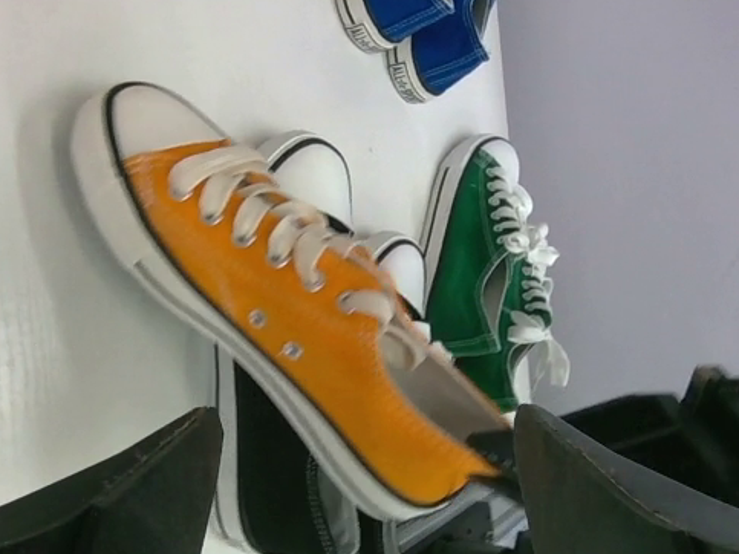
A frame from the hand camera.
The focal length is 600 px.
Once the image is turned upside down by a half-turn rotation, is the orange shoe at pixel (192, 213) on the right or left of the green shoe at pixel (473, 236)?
Right
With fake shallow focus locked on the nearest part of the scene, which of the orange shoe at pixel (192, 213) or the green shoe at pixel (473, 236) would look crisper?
The orange shoe
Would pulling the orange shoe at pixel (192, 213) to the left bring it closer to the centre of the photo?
No
